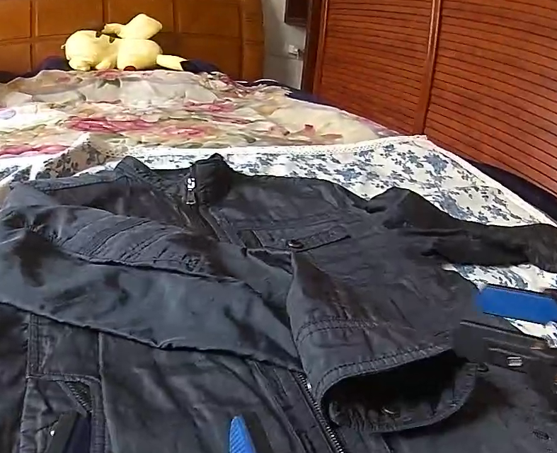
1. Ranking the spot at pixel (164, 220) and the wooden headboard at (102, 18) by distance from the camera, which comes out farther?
Of the spot at pixel (164, 220) and the wooden headboard at (102, 18), the more remote from the camera is the wooden headboard at (102, 18).
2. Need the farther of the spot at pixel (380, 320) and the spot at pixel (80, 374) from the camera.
Of the pair the spot at pixel (380, 320) and the spot at pixel (80, 374), the one farther out is the spot at pixel (380, 320).
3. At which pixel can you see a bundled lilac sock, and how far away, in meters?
I can't spot any bundled lilac sock.
